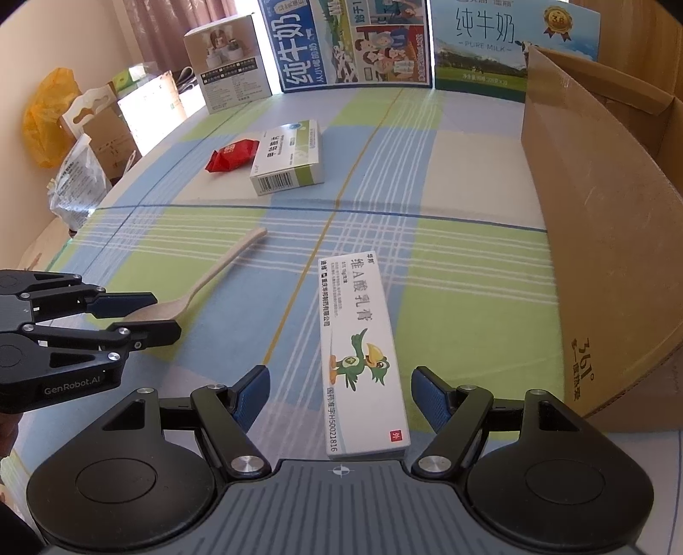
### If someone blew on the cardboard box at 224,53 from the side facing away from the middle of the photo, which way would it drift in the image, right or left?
right

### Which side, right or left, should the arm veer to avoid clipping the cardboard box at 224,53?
right

